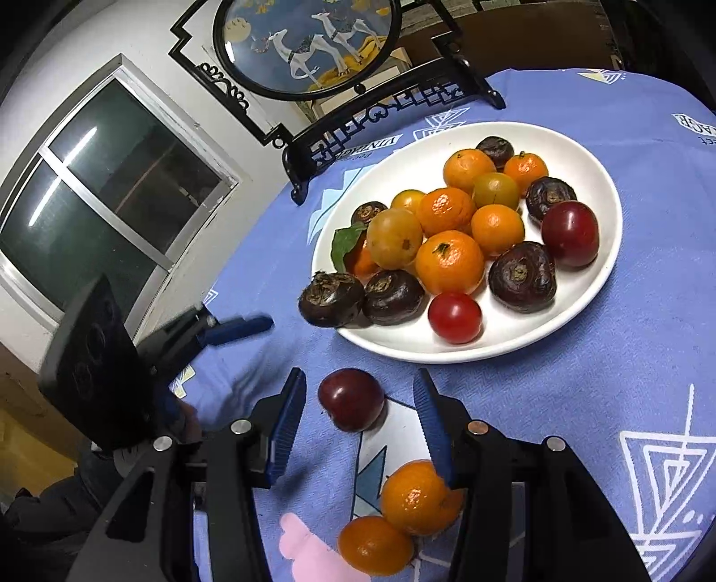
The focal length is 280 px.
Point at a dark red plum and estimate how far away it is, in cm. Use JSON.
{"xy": [351, 399], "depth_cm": 15.2}
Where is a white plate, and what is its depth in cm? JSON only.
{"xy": [563, 295], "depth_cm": 12.3}
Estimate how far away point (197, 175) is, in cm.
111.5
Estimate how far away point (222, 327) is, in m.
0.184
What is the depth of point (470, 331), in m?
0.139
